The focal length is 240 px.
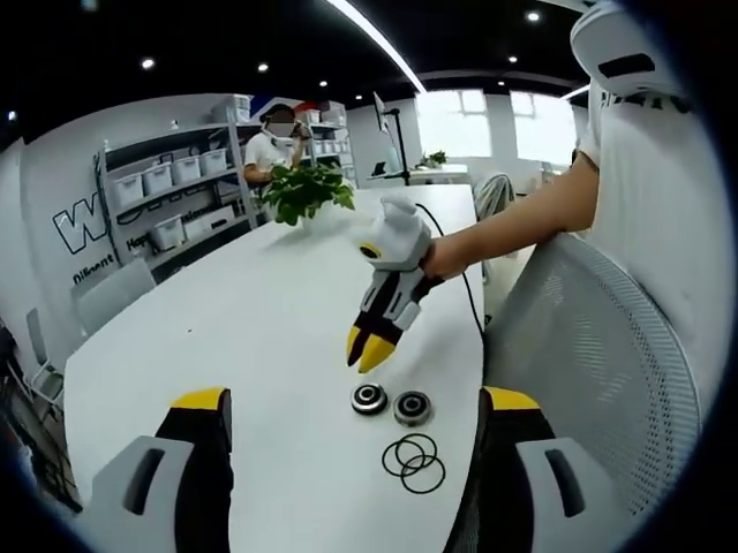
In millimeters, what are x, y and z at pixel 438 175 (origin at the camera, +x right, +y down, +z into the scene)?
(1123, -1606, 3336)

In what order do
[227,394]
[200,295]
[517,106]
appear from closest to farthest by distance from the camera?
[227,394] < [200,295] < [517,106]

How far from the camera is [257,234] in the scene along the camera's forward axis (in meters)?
1.21

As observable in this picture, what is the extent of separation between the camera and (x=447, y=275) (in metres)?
0.30

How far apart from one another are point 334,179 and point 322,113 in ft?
13.29

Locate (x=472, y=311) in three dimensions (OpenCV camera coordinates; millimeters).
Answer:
(189, 52, 397)

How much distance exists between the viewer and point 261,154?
5.035 ft

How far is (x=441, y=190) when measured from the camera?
1547mm

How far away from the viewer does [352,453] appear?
21.6cm

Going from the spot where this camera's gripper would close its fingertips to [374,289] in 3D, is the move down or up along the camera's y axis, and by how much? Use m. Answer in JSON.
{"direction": "up", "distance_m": 0.048}

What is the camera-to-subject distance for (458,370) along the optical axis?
0.30 m

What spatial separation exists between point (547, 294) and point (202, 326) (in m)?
0.66

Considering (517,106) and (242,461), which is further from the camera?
(517,106)

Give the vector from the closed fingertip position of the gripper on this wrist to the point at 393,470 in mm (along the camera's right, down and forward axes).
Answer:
(26, 133, 76)

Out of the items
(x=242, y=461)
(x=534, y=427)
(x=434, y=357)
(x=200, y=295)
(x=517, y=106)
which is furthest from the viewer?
(x=517, y=106)

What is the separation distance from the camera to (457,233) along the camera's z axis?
0.979 feet

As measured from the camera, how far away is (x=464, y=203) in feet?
3.74

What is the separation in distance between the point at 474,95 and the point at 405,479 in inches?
247.23

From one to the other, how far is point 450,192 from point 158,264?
236.9 cm

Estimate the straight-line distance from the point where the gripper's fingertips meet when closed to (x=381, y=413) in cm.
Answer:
17.6

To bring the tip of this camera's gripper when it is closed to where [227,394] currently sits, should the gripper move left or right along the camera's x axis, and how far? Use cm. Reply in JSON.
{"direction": "left", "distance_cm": 6.9}

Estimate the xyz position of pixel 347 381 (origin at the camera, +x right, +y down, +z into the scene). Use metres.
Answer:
(-0.023, 0.136, 0.311)

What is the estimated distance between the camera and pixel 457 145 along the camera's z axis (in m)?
4.64

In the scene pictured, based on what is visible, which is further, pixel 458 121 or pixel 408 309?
pixel 458 121

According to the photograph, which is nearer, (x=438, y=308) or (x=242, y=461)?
(x=242, y=461)

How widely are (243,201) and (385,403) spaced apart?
271.5cm

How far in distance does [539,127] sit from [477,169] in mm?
1991
